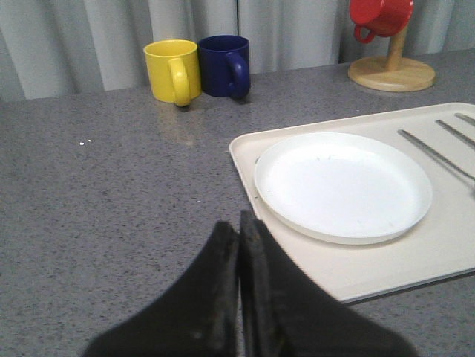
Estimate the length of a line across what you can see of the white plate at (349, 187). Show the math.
Real size ≈ 18.2 cm
Opposite edges: (255, 169), (428, 207)
Apparent size = √((428 - 255)² + (207 - 169)²) = 177 px
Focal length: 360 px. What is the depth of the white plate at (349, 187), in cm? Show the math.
Depth = focal length × real size / apparent size = 360 × 18.2 / 177 = 37.0 cm
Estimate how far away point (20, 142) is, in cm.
52.8
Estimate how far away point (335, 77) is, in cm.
67.4
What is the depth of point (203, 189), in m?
0.42
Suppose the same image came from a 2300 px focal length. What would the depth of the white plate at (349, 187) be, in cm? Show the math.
Depth = focal length × real size / apparent size = 2300 × 18.2 / 177 = 236.5 cm
